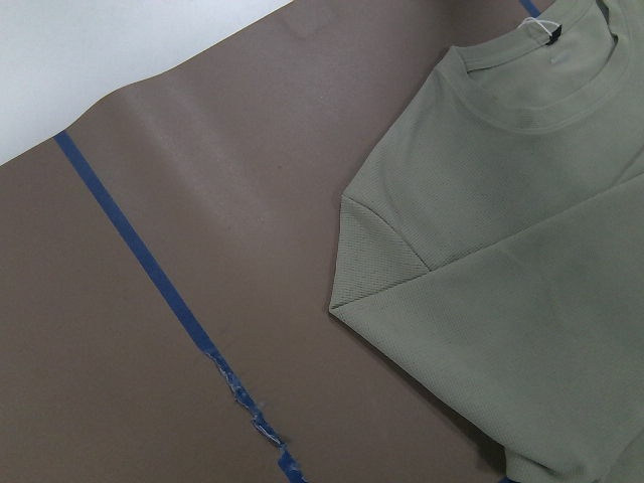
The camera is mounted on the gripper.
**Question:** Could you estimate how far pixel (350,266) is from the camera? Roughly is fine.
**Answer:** about 35 cm

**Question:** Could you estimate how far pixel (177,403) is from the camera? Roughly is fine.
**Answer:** about 32 cm

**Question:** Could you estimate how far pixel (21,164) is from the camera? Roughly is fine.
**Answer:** about 34 cm

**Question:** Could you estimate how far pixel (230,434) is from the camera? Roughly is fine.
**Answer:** about 32 cm

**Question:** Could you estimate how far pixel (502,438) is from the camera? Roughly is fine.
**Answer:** about 33 cm

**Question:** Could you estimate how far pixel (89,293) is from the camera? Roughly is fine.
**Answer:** about 33 cm

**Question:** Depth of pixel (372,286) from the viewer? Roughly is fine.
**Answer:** about 35 cm

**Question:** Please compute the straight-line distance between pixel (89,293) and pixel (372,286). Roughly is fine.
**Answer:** about 20 cm

